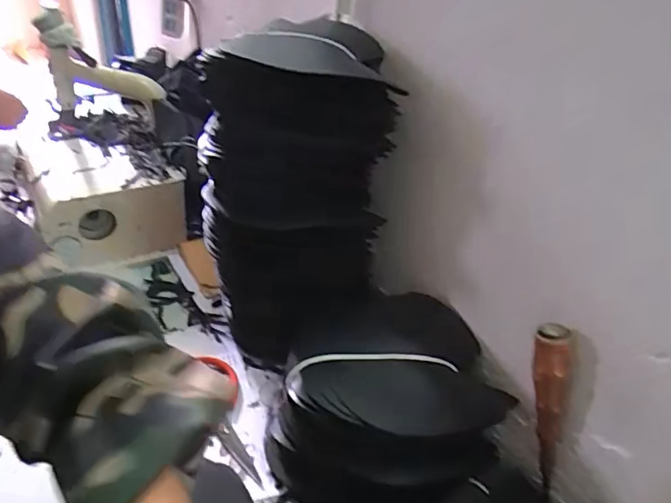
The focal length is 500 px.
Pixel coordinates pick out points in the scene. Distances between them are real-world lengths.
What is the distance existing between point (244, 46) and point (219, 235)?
21.2cm

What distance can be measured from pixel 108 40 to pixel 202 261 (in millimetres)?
1993

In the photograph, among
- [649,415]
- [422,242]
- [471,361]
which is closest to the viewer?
[649,415]

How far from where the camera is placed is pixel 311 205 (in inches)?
22.86

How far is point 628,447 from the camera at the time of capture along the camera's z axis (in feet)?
1.487

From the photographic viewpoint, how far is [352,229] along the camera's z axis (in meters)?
0.562

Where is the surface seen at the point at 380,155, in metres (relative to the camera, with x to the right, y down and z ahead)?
(0.047, -0.103, 0.548)

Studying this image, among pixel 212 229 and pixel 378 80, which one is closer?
pixel 378 80

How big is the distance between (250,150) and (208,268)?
1.241ft

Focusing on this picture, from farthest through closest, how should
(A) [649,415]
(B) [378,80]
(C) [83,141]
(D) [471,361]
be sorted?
1. (C) [83,141]
2. (D) [471,361]
3. (B) [378,80]
4. (A) [649,415]

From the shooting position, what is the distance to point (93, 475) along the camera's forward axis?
0.773 ft

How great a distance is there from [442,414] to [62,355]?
391 mm

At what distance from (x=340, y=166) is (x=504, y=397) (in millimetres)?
289

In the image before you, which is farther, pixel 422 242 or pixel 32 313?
pixel 422 242

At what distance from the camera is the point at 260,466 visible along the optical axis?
21.90 inches

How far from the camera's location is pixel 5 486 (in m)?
0.505

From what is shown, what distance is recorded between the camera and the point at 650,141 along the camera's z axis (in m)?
0.495

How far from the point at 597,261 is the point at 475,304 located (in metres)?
0.135

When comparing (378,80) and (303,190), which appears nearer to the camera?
(378,80)

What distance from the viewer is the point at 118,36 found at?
2.276 metres

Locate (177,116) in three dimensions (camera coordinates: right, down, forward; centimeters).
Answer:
(-27.0, -23.1, 83.5)

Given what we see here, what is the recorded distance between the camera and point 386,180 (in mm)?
579

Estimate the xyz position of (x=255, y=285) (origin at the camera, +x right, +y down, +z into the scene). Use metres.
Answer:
(-0.102, 0.043, 0.632)
